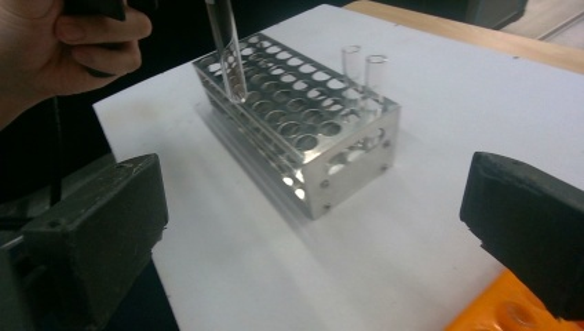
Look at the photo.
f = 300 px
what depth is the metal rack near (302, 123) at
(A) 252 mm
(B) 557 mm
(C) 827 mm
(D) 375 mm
A
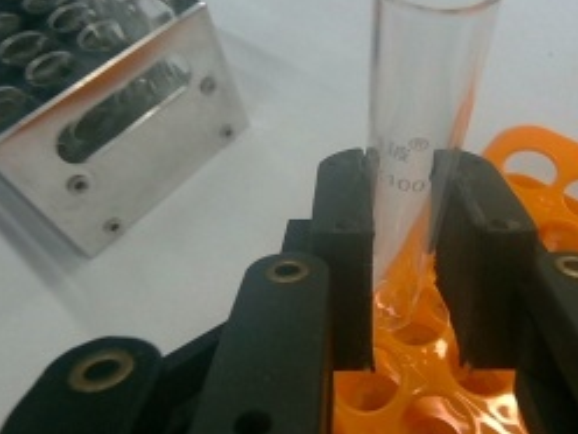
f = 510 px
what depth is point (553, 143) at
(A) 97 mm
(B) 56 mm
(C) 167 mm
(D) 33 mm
C
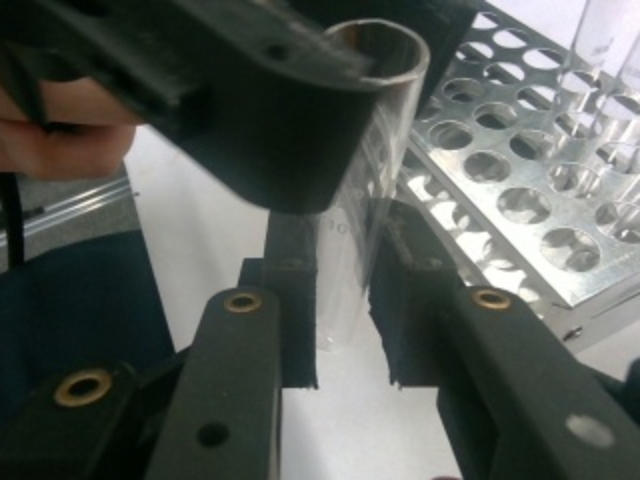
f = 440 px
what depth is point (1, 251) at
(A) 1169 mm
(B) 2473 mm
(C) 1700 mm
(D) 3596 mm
A
